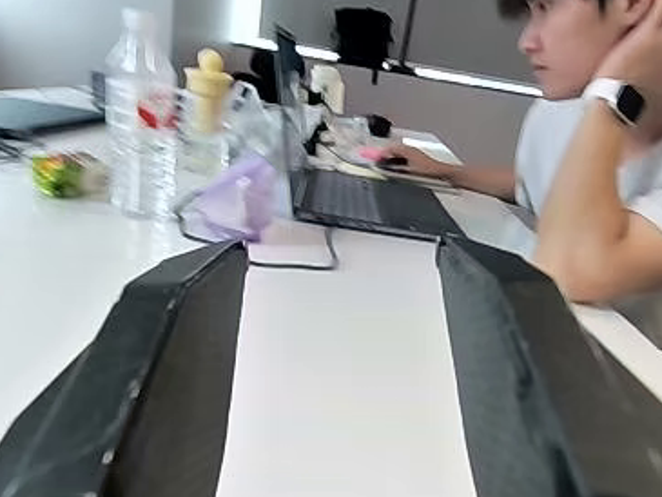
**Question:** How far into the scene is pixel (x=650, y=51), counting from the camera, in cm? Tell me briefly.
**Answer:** The distance between the lens and pixel (x=650, y=51) is 60.1 centimetres.

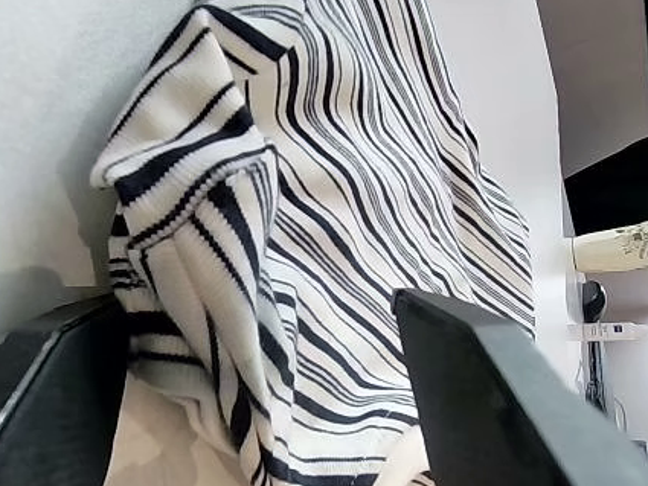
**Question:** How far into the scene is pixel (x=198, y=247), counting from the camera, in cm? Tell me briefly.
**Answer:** The distance between the lens and pixel (x=198, y=247) is 7.6 centimetres.

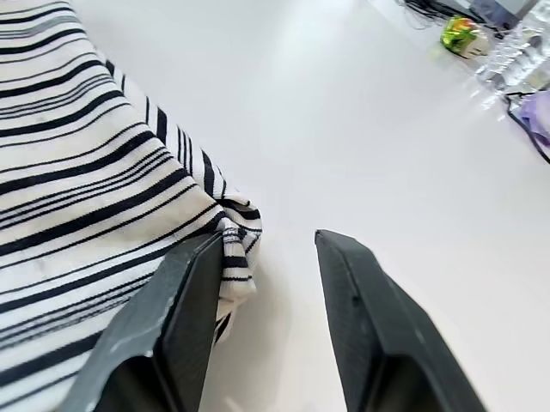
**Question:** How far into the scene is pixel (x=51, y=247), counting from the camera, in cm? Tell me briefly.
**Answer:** The distance between the lens and pixel (x=51, y=247) is 8.5 centimetres.

